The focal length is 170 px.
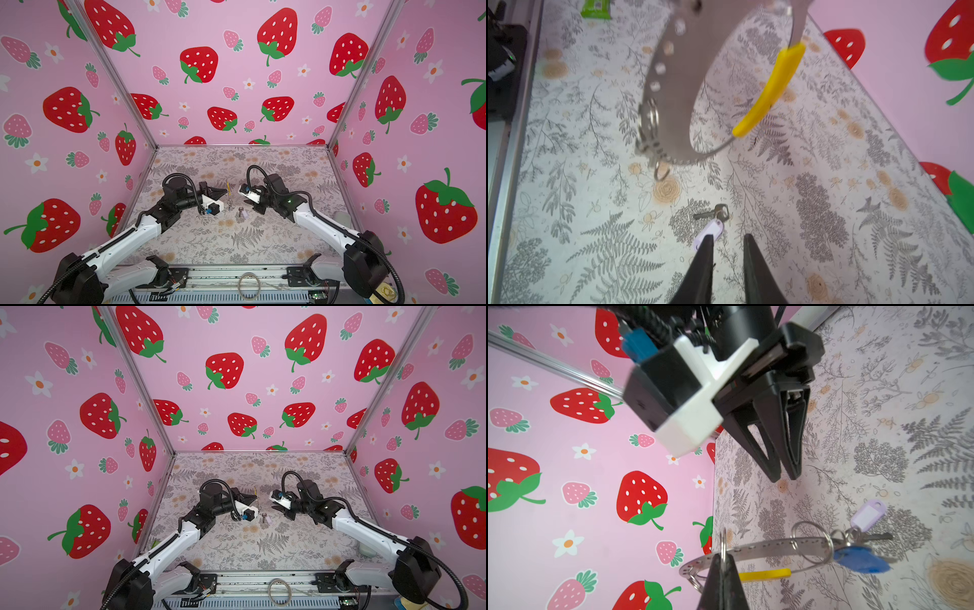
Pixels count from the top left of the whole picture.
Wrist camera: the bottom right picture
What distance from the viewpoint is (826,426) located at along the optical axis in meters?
0.331

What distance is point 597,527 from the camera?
506 millimetres

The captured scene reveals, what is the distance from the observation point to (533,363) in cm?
62.6

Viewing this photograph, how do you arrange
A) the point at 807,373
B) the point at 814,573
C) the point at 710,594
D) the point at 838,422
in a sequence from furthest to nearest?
the point at 838,422, the point at 814,573, the point at 807,373, the point at 710,594

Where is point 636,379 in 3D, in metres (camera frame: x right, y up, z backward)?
(-0.041, 0.037, -0.079)

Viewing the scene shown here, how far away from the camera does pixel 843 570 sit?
242 millimetres

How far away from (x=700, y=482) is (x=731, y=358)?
66.7 centimetres

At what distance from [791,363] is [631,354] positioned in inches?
4.22

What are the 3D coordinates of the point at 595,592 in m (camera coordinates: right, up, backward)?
(-0.334, -0.306, -0.441)

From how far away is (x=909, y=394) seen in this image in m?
0.233

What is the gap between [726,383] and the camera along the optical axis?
14.4cm

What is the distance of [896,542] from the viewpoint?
0.670 ft

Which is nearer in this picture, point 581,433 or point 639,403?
point 639,403

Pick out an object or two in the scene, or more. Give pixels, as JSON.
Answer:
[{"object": "keyring", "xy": [868, 516]}, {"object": "blue-tagged key", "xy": [862, 560]}]

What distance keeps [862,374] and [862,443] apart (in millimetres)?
122

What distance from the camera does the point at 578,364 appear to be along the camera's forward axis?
2.149ft

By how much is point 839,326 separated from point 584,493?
0.792 meters

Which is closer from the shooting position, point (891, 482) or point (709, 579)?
point (709, 579)
